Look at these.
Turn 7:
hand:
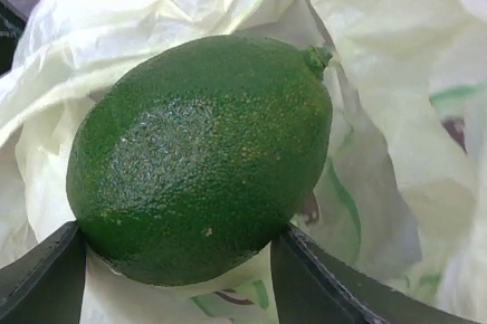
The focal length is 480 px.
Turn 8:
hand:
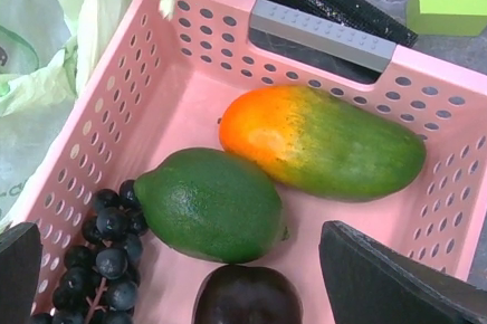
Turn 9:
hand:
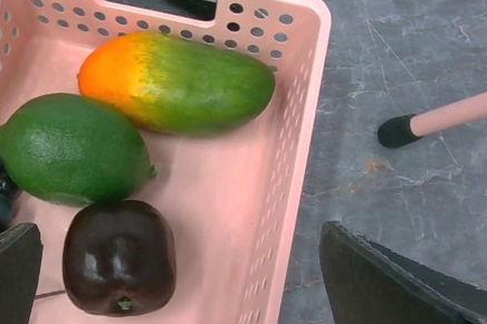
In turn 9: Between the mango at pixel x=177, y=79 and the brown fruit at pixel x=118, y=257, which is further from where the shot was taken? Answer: The mango is further.
